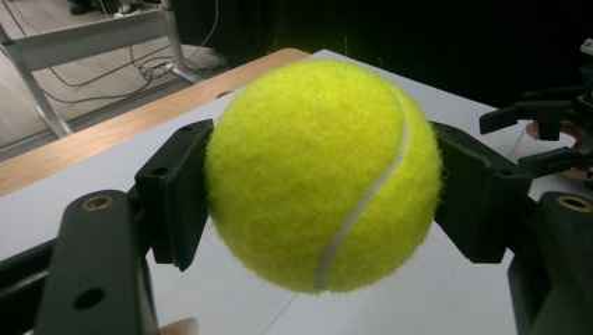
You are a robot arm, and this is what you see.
What's the camera's distance to the point at (462,158), in inches?
Answer: 3.4 inches
Distance of the point at (459,263) from camera < 20 inches? Write 1 for yes and 0 for no.
Answer: 1
Give me the depth of the point at (372,221). I need it in inches.
Answer: 2.8 inches
The point at (246,314) is how far from the camera, in inches?
Answer: 9.2 inches
Next, the distance between the point at (246,314) and the point at (459,263). I need it in inches.
Answer: 7.7 inches
